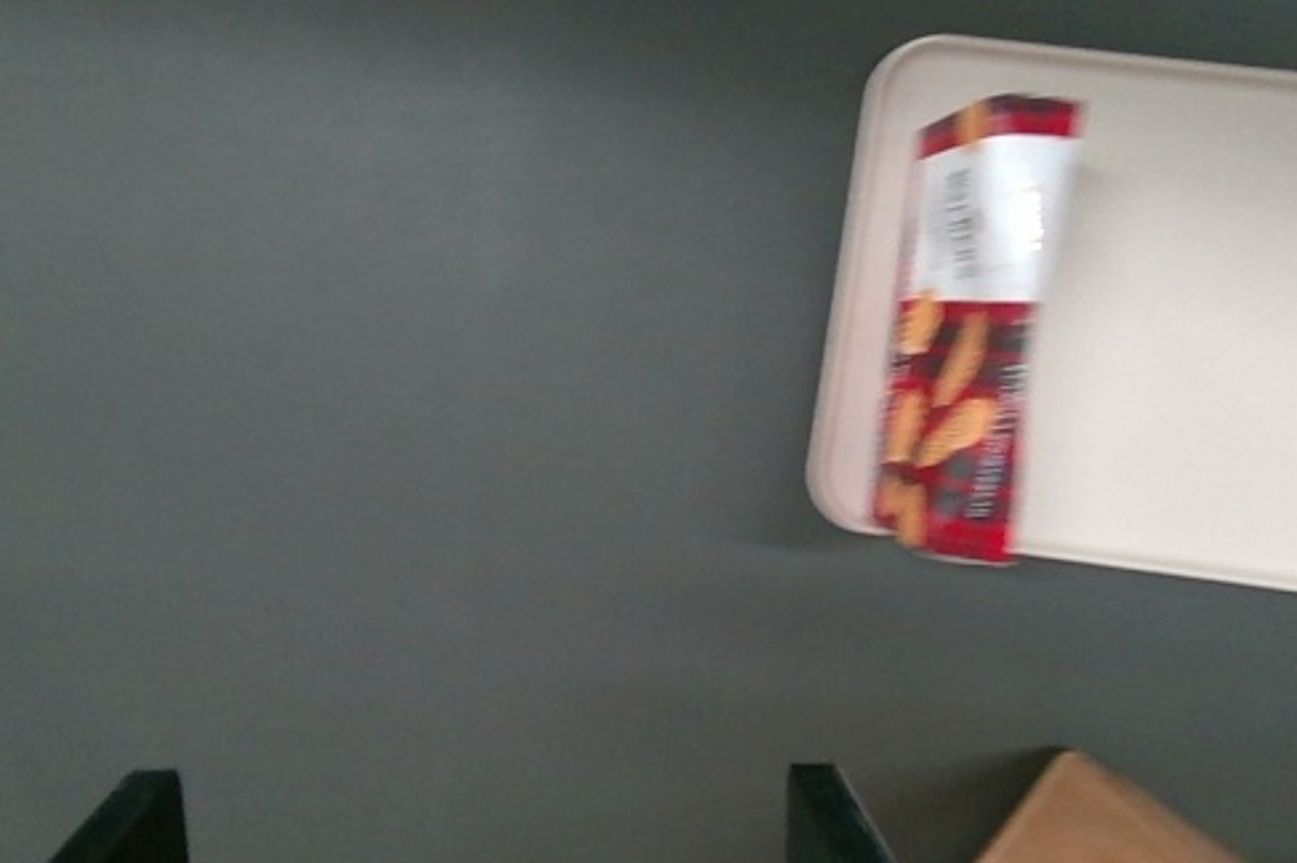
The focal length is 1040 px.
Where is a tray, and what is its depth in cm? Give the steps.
Position in the image: (1213, 416)
Opposite edges: (1098, 564), (1161, 59)
Size in the image = √((1161 - 1098)² + (564 - 59)²) = 509 px
True size ≈ 26.7 cm
Distance from the camera = focal length · true size / size in the image = 1040 · 26.7 / 509 = 54.6 cm
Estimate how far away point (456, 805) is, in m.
0.618
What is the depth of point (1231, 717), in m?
0.569
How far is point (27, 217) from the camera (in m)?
0.596
